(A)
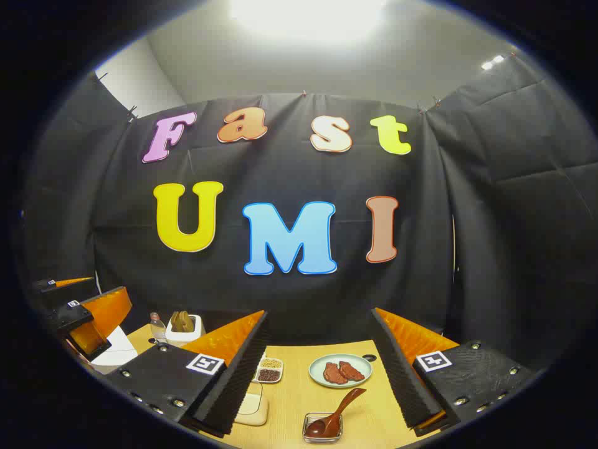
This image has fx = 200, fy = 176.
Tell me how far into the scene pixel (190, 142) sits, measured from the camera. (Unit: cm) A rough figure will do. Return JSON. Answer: {"result_cm": 79}
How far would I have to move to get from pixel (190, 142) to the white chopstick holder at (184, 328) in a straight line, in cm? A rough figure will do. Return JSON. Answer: {"result_cm": 89}
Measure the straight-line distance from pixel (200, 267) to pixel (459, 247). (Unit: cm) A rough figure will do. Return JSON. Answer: {"result_cm": 109}
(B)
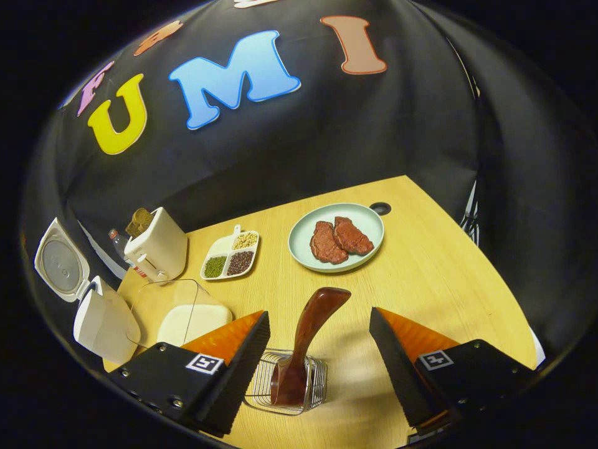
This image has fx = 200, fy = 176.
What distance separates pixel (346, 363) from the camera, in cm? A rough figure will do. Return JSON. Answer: {"result_cm": 20}
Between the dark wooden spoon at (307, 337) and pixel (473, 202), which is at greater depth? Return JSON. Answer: {"result": "pixel (473, 202)"}
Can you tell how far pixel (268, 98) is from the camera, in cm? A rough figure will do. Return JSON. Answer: {"result_cm": 44}
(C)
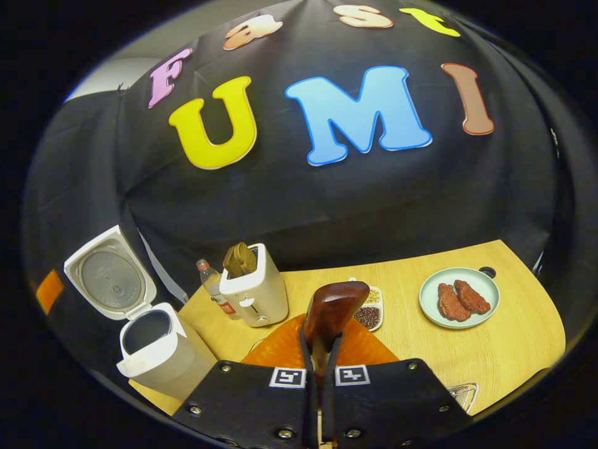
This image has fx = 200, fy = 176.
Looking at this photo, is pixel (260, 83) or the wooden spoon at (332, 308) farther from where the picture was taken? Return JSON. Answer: {"result": "pixel (260, 83)"}
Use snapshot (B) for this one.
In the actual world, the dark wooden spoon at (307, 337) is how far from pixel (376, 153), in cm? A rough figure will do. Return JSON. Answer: {"result_cm": 58}
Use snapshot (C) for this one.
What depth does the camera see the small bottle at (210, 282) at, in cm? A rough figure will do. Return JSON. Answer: {"result_cm": 46}
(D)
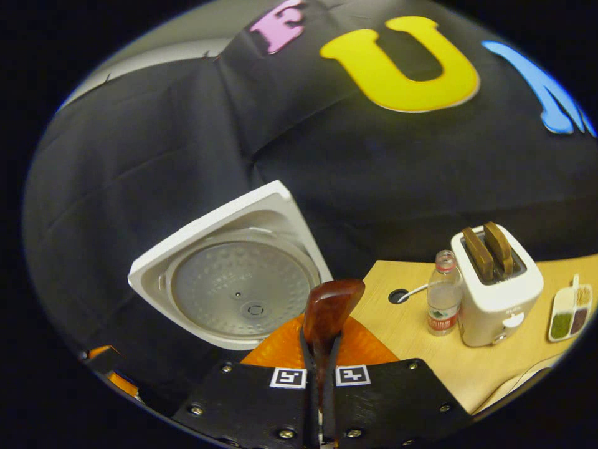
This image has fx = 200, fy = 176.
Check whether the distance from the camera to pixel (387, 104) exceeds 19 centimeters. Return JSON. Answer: {"result": true}
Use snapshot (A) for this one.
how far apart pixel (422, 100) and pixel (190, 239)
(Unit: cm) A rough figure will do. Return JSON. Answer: {"result_cm": 175}
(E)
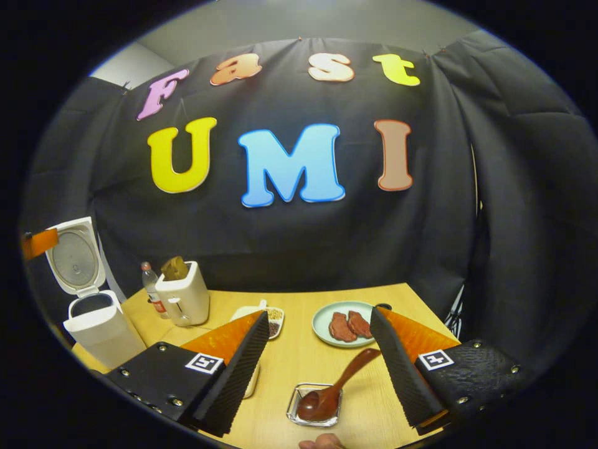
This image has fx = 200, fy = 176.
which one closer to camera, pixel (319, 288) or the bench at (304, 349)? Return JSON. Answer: {"result": "bench at (304, 349)"}
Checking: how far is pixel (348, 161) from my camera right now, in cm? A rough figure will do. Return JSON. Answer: {"result_cm": 65}
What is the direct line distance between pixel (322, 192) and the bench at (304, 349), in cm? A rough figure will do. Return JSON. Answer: {"result_cm": 55}
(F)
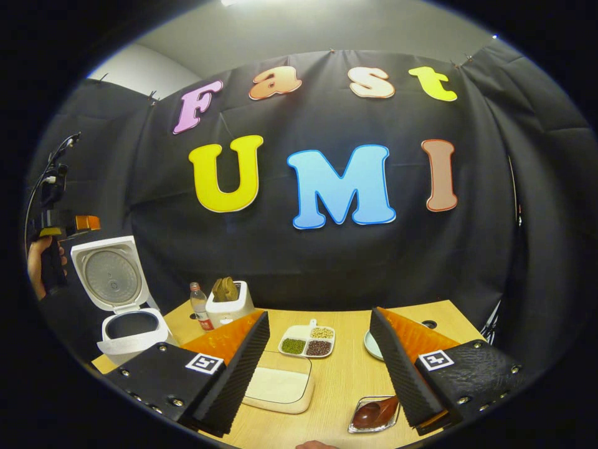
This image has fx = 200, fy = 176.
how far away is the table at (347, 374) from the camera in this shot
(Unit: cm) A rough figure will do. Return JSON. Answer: {"result_cm": 34}
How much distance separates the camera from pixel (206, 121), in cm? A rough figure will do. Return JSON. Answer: {"result_cm": 72}
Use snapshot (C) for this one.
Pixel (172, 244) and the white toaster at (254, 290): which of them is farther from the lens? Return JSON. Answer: {"result": "pixel (172, 244)"}
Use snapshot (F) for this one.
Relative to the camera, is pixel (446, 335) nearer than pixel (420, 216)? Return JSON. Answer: {"result": true}
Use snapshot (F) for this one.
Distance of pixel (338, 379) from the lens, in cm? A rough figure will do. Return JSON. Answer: {"result_cm": 33}
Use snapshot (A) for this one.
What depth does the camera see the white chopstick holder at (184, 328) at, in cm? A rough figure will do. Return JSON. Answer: {"result_cm": 49}
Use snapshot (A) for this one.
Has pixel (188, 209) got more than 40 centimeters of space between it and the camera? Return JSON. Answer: {"result": true}
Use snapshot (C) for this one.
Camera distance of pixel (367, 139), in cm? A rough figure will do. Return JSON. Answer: {"result_cm": 47}
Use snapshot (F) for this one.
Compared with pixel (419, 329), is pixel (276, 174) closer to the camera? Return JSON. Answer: {"result": false}
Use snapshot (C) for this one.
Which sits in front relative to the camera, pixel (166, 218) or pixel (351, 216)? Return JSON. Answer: {"result": "pixel (351, 216)"}
